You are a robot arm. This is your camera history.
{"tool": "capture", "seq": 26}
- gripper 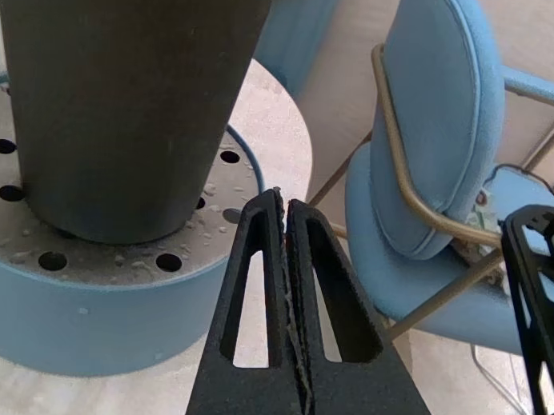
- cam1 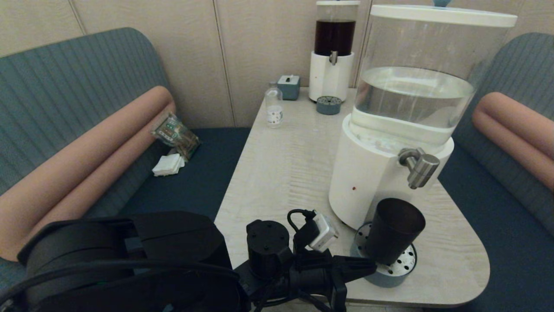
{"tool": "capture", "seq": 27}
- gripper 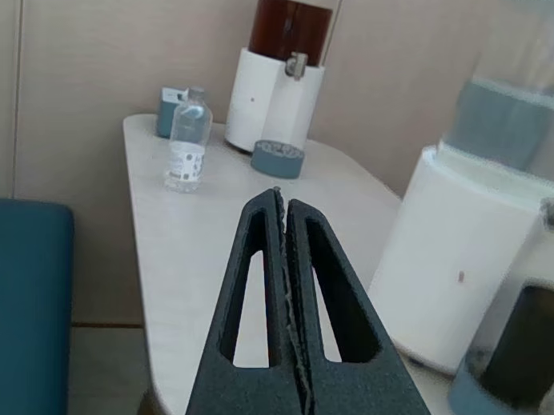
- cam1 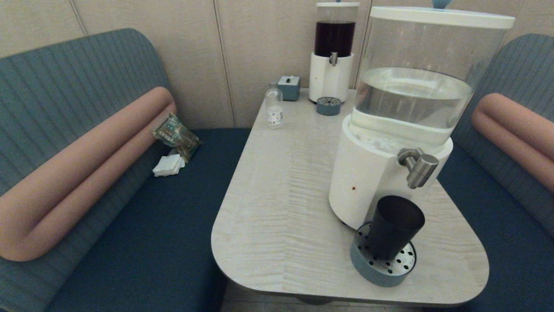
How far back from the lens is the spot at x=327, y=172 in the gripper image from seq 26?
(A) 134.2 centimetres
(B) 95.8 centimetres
A
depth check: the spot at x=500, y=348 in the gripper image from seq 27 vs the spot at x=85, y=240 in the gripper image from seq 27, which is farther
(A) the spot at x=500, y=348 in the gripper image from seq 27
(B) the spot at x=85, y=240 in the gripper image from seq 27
B
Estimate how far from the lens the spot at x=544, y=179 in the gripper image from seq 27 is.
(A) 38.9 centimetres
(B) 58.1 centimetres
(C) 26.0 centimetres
B
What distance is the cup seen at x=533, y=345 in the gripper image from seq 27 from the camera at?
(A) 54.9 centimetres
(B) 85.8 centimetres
A
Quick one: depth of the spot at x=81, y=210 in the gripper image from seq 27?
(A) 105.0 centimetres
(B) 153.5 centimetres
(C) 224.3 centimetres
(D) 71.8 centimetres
B
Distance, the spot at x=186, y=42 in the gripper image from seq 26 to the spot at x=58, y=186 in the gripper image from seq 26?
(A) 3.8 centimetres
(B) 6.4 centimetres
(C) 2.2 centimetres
B
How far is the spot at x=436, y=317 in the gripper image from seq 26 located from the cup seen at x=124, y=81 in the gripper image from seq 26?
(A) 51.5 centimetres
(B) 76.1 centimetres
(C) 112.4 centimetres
B
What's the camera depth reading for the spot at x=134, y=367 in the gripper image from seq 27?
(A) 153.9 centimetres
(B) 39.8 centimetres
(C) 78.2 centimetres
A
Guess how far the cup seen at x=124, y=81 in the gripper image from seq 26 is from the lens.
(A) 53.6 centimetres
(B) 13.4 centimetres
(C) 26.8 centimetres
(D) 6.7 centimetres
B
